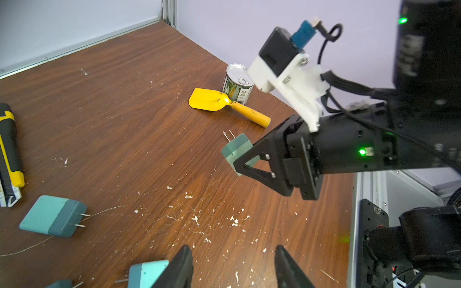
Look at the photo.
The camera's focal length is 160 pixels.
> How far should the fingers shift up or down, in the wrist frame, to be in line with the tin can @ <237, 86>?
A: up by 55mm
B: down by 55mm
A
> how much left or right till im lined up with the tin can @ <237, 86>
right by 17mm
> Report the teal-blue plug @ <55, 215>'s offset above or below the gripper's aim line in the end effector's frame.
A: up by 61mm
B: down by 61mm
B
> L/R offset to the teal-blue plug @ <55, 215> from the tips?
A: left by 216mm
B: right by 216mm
A
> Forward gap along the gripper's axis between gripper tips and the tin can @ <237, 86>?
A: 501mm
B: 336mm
B
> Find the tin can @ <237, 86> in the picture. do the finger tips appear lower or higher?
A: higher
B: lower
B
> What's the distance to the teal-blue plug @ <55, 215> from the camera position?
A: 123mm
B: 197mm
B
